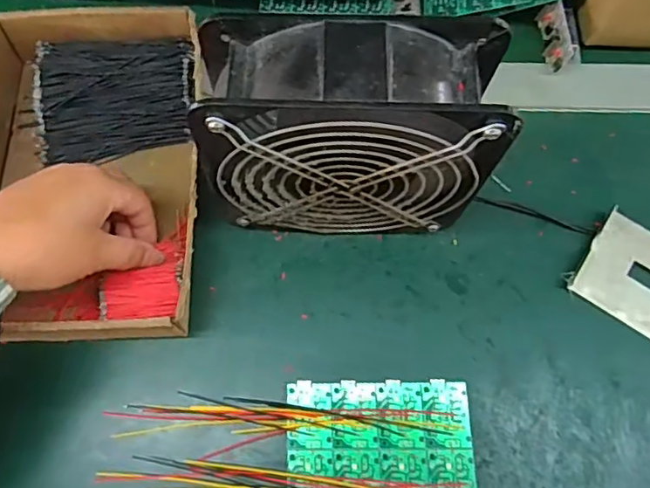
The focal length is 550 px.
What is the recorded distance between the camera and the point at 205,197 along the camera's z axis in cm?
36.9

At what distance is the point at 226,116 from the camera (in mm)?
243

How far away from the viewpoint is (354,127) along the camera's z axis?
252 mm

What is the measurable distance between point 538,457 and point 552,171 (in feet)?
0.61

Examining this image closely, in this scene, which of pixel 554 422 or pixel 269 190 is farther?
pixel 554 422

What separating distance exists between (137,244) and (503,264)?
0.776 ft

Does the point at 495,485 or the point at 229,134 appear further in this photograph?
the point at 495,485

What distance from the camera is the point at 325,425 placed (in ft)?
1.07

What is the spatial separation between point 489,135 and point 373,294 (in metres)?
0.14

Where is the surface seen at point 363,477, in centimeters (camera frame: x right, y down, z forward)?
(2.0, 12.8, 31.8)

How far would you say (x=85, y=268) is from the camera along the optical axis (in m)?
0.30

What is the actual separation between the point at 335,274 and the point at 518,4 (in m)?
0.26

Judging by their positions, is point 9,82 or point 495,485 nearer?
point 495,485

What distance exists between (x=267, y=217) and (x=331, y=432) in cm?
13.0

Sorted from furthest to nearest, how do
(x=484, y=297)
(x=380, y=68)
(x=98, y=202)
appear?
(x=484, y=297), (x=98, y=202), (x=380, y=68)

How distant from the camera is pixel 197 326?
0.35m

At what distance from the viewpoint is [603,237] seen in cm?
37.6

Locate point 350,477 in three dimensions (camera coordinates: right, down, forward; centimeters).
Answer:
(1.3, 12.8, 31.8)

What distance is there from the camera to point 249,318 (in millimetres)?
357

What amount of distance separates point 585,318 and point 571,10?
0.25 meters

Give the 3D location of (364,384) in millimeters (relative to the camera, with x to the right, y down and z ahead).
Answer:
(22, 81, 332)

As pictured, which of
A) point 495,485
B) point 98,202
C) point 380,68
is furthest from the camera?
point 495,485

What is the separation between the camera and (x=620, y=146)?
0.41 metres
